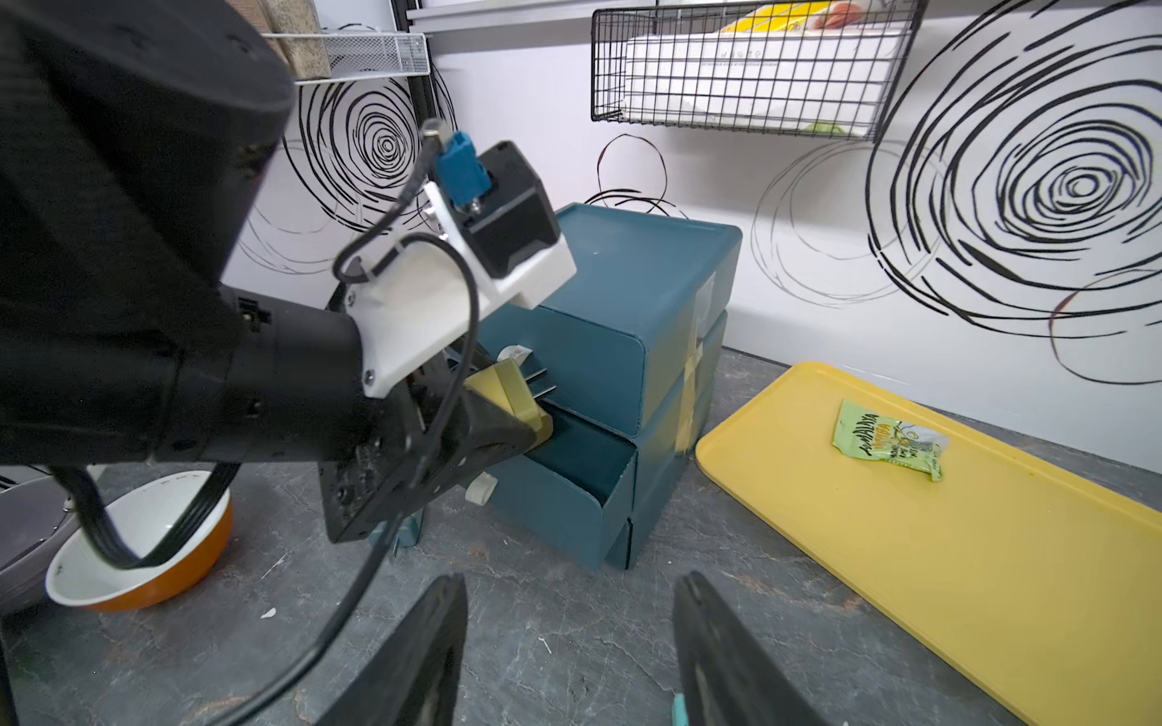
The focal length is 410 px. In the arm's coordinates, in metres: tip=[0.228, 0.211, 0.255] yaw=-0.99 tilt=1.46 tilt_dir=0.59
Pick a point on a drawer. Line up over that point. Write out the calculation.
Drawer: at (628, 295)
Spot straight below the gripper: below the image
Gap right in the image ≈ 0.036 m
Gap up in the image ≈ 0.197 m
Image right, in the arm's axes = (cos(yaw), sin(yaw)) = (cos(-0.99), sin(-0.99)) = (0.549, -0.836)
Image up, in the arm's axes = (-sin(yaw), cos(yaw)) = (0.836, 0.549)
Move = gap right · image right + gap up · image up = 0.036 · (0.549, -0.836) + 0.197 · (0.836, 0.549) = (0.184, 0.078) m
New position = tip + move = (0.228, 0.211) + (0.184, 0.078) = (0.412, 0.289) m
Length of the move = √(0.184² + 0.078²) = 0.200 m
Lined up before the move (within 0.02 m)? 0.200 ≥ 0.02, so no
